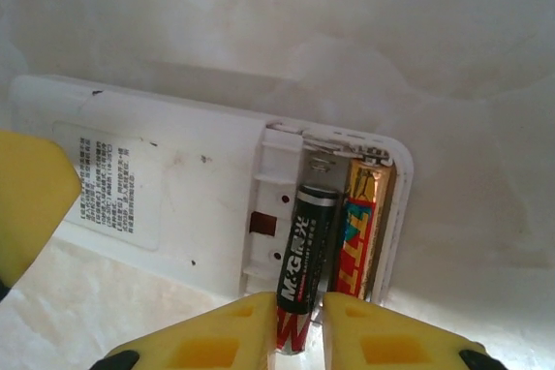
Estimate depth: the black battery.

About 9.1cm from the camera.

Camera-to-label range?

10.9cm.

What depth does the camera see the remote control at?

Looks like 10.0cm.

